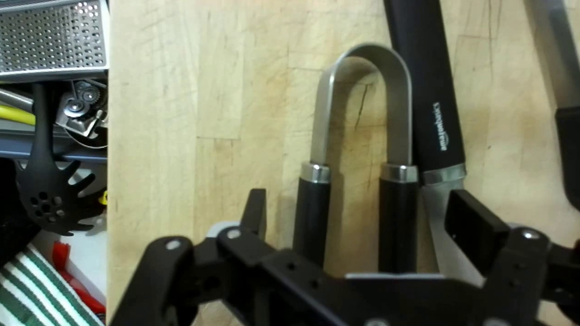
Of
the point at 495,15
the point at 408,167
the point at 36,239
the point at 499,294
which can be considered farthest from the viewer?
the point at 36,239

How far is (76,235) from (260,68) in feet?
1.019

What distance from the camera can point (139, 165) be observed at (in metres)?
0.175

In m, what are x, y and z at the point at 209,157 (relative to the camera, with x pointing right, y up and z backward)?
(-0.043, 0.003, -0.178)

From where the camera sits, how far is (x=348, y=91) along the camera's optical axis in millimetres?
182

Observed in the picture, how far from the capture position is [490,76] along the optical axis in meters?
0.188

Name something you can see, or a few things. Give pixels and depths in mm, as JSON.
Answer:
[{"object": "black handle", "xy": [431, 104], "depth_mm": 172}, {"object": "counter", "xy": [157, 114], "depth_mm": 174}]

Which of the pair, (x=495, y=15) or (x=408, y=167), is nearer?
(x=408, y=167)

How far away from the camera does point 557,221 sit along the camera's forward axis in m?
0.200

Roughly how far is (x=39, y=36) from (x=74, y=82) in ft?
0.136

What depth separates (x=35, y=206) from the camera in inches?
11.85

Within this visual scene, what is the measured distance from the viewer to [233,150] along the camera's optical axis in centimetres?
17.9

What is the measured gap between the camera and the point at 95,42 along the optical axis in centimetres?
26.3

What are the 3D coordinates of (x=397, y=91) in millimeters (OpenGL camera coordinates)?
(56, 38, -175)

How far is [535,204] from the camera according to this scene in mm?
198

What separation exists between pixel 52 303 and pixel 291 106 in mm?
323

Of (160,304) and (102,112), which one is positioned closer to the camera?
(160,304)

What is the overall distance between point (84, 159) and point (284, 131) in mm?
225
